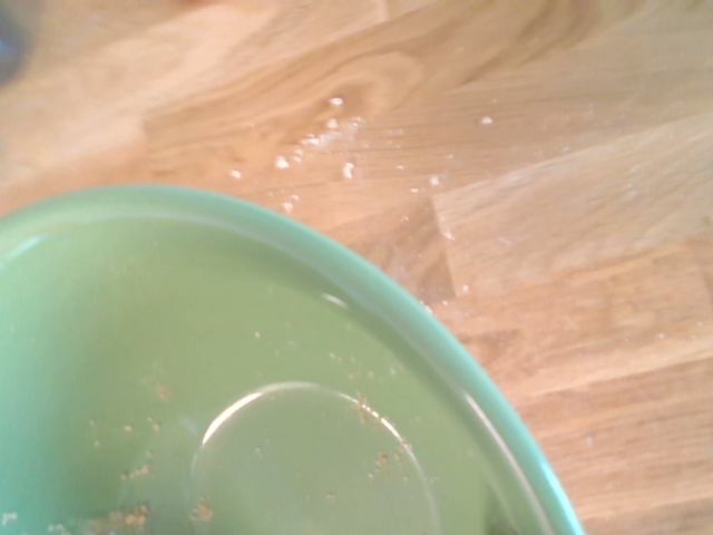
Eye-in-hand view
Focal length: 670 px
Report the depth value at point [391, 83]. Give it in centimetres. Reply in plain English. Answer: From the viewpoint of this photo, point [391, 83] is 33.8 cm away.
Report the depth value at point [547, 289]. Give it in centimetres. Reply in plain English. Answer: From the viewpoint of this photo, point [547, 289] is 29.1 cm away.
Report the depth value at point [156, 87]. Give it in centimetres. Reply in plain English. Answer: From the viewpoint of this photo, point [156, 87] is 37.6 cm away.
